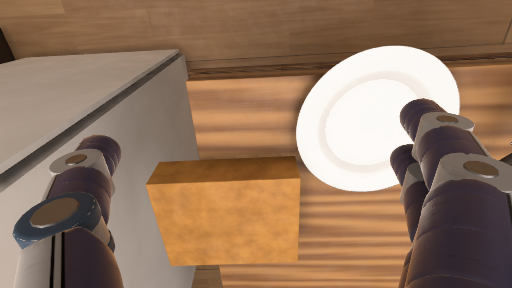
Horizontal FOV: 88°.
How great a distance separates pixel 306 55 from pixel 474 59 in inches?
40.11

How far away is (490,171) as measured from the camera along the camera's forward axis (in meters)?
0.066

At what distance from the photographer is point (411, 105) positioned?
11.5cm

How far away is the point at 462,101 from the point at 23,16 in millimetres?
1816

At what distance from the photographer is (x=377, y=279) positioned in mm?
651

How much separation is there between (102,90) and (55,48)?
3.121 ft

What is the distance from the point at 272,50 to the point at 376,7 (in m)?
0.538

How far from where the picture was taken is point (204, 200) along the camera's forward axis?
17.41 inches

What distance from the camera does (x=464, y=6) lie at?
128.9 centimetres

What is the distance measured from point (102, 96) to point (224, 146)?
0.432m

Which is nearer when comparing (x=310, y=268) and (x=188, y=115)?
(x=310, y=268)

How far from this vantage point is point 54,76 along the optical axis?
3.089ft

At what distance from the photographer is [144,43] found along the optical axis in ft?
4.505

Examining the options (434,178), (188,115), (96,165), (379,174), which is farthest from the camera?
(188,115)

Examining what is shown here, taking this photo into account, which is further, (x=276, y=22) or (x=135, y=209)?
(x=276, y=22)

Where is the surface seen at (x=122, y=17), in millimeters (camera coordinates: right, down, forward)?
(-661, -626, 1315)

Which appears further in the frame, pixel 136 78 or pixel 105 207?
pixel 136 78

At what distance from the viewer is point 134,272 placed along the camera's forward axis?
77.7 cm

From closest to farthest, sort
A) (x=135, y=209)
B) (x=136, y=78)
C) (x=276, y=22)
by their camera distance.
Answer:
(x=135, y=209)
(x=136, y=78)
(x=276, y=22)

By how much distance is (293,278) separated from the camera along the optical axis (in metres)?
0.649

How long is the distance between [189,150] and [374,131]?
3.645 ft

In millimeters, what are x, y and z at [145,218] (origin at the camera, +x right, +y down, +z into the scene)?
(-359, 242, 863)

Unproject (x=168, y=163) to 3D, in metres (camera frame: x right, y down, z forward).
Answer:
(-0.158, 0.035, 0.481)
